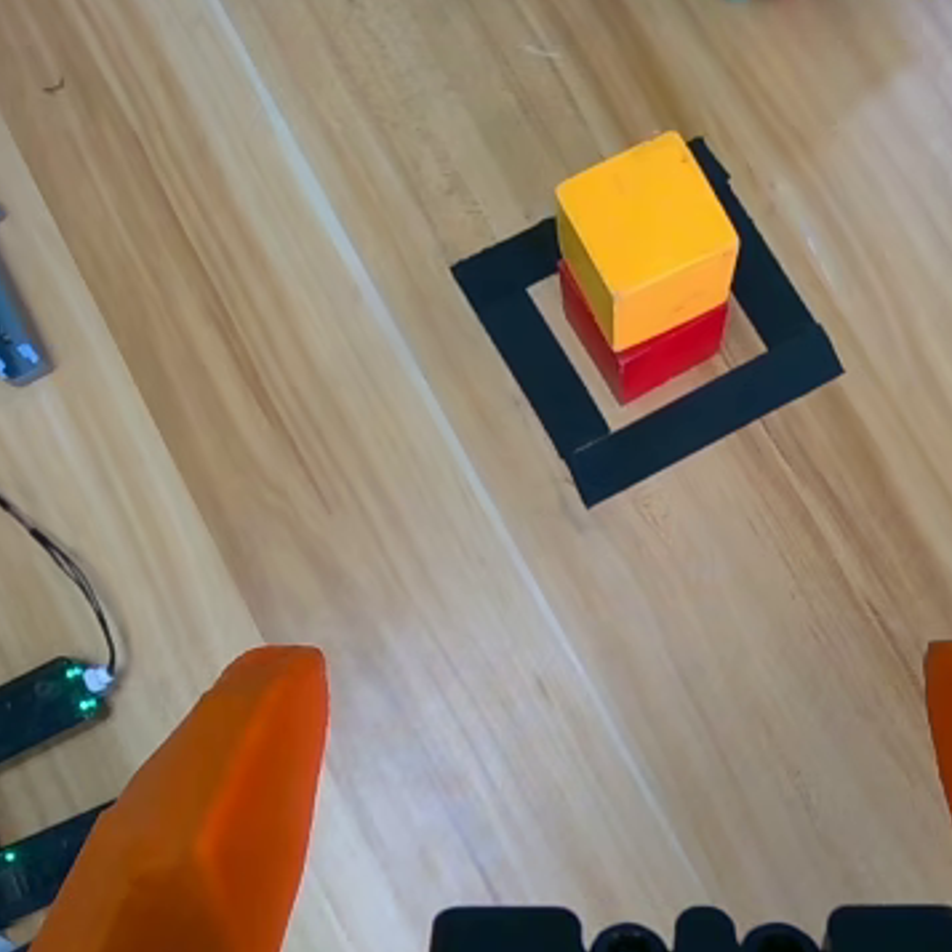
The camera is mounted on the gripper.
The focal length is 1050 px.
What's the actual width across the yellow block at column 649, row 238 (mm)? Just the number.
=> 46
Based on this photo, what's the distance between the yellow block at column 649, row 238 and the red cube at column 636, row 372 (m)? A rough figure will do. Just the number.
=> 0.06
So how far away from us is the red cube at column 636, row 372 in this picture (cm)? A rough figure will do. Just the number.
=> 34
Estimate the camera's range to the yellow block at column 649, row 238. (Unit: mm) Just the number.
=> 295
